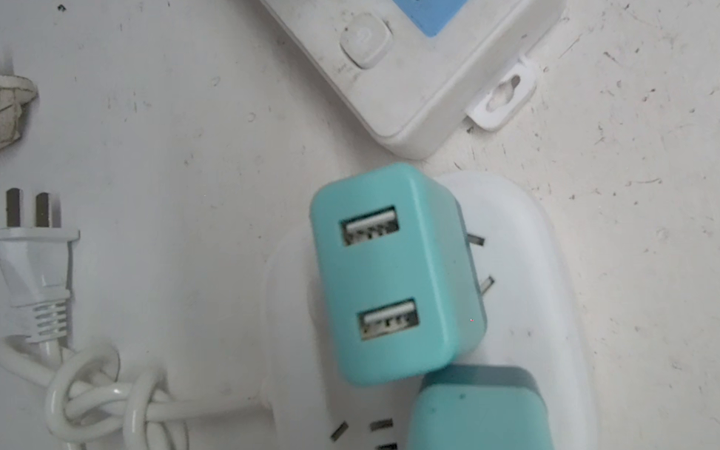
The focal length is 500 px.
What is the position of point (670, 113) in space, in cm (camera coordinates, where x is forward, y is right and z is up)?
(14.3, 10.0, 3.4)

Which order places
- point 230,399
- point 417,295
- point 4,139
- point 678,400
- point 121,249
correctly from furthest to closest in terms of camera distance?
point 4,139, point 121,249, point 230,399, point 678,400, point 417,295

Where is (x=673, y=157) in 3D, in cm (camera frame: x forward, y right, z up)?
(14.2, 10.0, 2.0)

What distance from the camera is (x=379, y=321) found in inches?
4.09

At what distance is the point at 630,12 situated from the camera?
15.0 cm

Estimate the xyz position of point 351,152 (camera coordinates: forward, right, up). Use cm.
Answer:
(19.7, -0.2, 2.6)

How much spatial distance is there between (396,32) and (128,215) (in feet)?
0.490

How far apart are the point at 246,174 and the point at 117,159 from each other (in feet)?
0.225

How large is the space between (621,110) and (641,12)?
0.032 meters

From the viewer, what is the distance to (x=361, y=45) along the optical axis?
16.0 centimetres

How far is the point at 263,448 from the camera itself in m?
0.207

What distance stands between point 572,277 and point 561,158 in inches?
1.49

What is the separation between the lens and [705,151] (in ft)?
0.450

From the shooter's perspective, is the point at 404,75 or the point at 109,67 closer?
the point at 404,75

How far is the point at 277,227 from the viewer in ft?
0.690

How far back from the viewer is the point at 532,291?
132 mm

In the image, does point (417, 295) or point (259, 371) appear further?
point (259, 371)

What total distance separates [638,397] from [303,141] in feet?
0.491

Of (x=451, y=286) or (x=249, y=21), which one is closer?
(x=451, y=286)

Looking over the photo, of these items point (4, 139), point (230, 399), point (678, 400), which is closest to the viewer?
point (678, 400)

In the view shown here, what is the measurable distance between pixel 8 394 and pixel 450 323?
0.814 ft

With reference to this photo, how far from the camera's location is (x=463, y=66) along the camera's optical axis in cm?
14.7

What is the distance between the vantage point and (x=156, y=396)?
0.208 m
